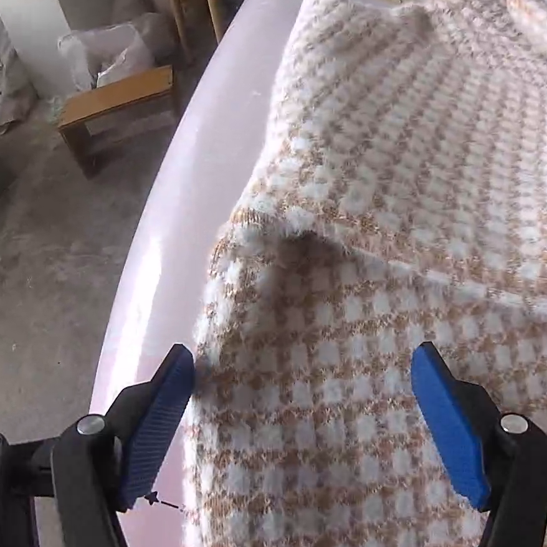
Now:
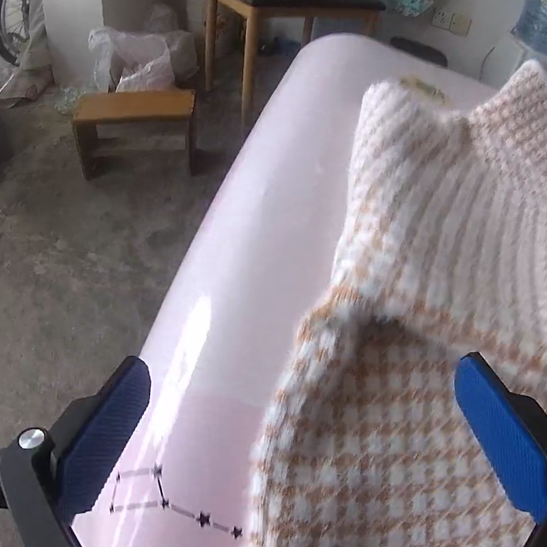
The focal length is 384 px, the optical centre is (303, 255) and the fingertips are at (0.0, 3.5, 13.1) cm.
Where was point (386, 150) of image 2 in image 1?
[309, 53]
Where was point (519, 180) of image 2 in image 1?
[496, 59]
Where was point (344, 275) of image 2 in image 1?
[244, 195]
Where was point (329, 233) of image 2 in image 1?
[256, 155]
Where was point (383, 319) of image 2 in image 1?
[294, 234]
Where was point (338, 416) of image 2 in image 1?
[283, 360]
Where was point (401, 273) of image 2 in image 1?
[308, 176]
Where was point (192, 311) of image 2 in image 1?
[143, 265]
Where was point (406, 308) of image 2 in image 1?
[314, 217]
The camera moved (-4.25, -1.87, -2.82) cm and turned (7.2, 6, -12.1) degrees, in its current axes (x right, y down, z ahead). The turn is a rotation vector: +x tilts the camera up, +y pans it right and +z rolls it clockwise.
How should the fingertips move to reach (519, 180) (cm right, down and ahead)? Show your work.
In image 1: (496, 59)
Lens distortion: too large to triangulate
Depth by eye ≈ 26.3 cm
Right of the camera ≈ 17.0 cm
Down from the camera ≈ -5.9 cm
From the fingertips = (right, down, depth) - fingertips = (17.0, -5.9, 26.3) - (0.0, 3.5, 13.1) = (17.0, -9.4, 13.2) cm
Would the fingertips close on that exact spot? no
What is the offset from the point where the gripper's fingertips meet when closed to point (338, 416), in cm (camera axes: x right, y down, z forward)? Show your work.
In image 1: (283, 360)
Lens distortion: small
Without the rotation = (283, 360) rotated by (-7.2, -6, 12.1) degrees = (213, 404)
Disparity in x = 213 - 338 = -125 px
Pixels from centre = 213 - 303 = -90 px
Depth = (focal length × move right - pixels from centre × move ahead) / disparity = (384 × (-4.25) - (-90) × (-2.82)) / (-125) = (-1632 - 253.8) / (-125) = -1885.8 / (-125) = 15.1 cm
Right of the camera ≈ 1.5 cm
Down from the camera ≈ 6.7 cm
From the fingertips = (right, down, depth) - fingertips = (1.5, 6.7, 15.1) - (0.0, 3.5, 13.1) = (1.5, 3.2, 2.0) cm
Would the fingertips close on that exact spot? no
